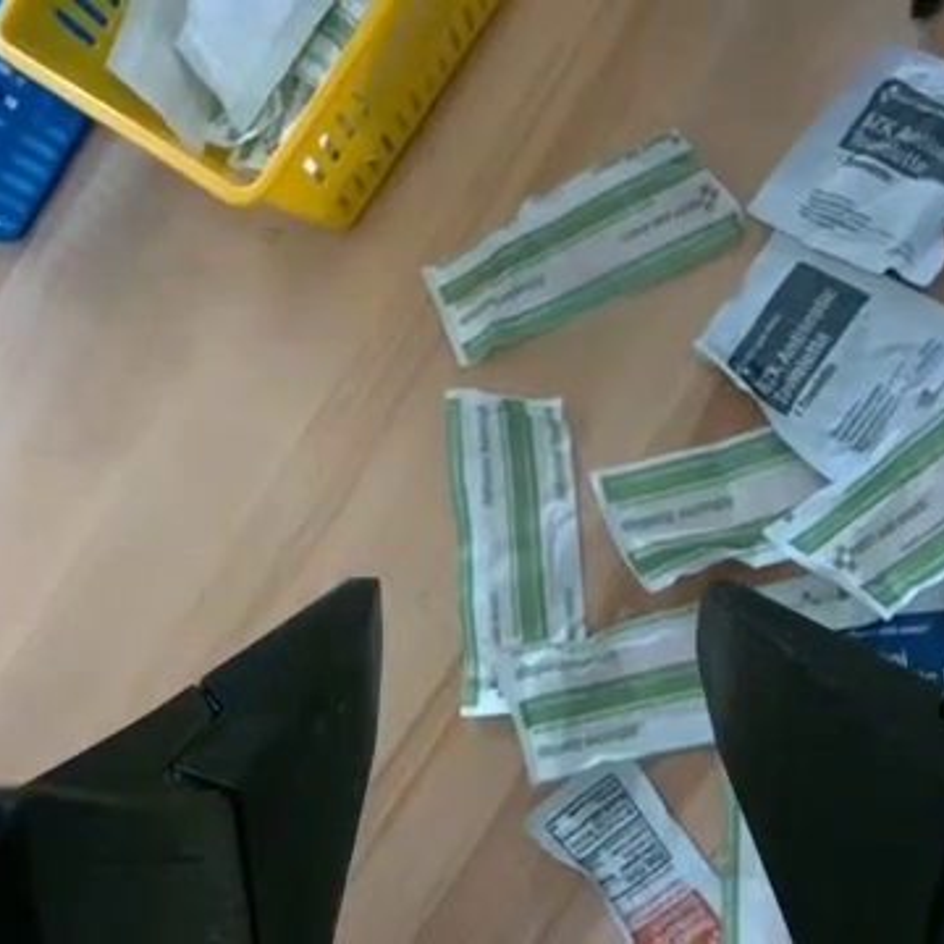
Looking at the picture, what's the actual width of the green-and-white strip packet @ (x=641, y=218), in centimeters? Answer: Roughly 3.4cm
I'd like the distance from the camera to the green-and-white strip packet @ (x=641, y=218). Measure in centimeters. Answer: Roughly 22.7cm
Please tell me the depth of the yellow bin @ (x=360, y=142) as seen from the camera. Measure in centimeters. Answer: Roughly 22.9cm
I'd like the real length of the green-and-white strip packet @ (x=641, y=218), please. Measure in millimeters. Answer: Roughly 82mm
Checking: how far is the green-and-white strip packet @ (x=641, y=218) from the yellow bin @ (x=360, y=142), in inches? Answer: Roughly 3.1in
